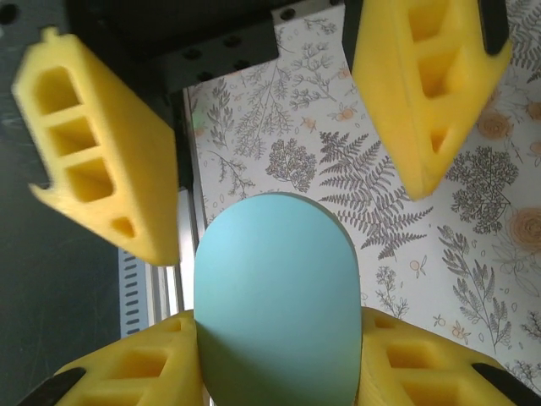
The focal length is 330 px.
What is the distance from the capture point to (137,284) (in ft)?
1.313

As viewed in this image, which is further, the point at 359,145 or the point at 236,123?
the point at 236,123

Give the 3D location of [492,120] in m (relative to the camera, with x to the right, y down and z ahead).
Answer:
(0.216, -0.081, 0.322)

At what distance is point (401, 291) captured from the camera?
30.2cm

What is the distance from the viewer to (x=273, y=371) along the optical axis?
0.073 m

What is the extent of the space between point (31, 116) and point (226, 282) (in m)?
0.060

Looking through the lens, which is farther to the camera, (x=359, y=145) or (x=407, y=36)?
(x=359, y=145)

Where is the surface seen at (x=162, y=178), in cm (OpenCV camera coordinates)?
(-3.4, -0.7, 10.2)

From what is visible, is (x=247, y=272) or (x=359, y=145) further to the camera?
(x=359, y=145)

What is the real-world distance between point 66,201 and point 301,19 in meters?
0.448

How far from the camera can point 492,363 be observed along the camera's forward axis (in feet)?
0.205

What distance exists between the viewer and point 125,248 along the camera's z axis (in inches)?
3.47

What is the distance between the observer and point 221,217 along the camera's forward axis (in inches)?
3.08

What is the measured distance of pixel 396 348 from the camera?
69mm

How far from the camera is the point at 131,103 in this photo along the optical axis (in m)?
0.094

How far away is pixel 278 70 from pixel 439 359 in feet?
1.378

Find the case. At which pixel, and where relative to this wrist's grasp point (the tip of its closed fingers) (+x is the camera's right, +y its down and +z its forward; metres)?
(275,296), offset (-0.001, -0.015, -0.019)

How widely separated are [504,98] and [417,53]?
325mm
